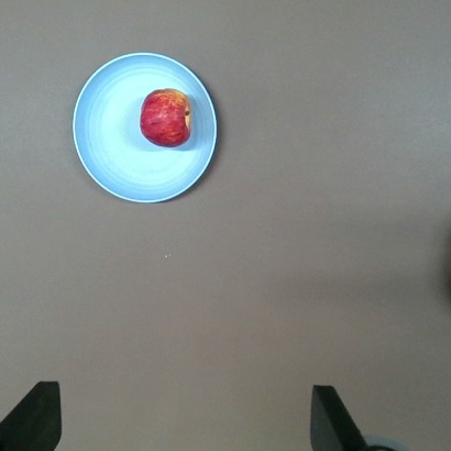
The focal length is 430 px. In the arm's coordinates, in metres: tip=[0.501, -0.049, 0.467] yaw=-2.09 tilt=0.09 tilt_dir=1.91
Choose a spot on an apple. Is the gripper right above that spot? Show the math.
Apple: at (165, 119)
Where the gripper would land: (226, 240)
Gap right in the image ≈ -0.071 m
Gap up in the image ≈ 0.164 m
Image right, in the arm's axes = (cos(yaw), sin(yaw)) = (cos(-2.09), sin(-2.09)) = (-0.496, -0.868)
Image up, in the arm's axes = (-sin(yaw), cos(yaw)) = (0.868, -0.496)
Move = gap right × image right + gap up × image up = -0.071 × (-0.496, -0.868) + 0.164 × (0.868, -0.496) = (0.178, -0.020) m
New position = tip + move = (0.501, -0.049) + (0.178, -0.020) = (0.679, -0.069) m
Distance to move = √(0.178² + (-0.020)²) = 0.179 m
Lined up (within 0.02 m)? 0.179 ≥ 0.02, so no
